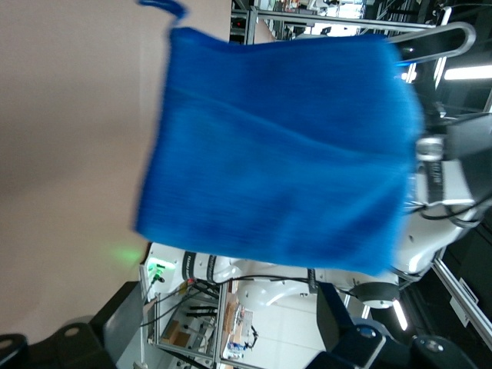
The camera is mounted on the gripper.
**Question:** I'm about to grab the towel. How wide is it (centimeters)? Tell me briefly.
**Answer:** Around 13.8 centimeters across.

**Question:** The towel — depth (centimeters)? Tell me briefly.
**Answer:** About 15.8 centimeters.

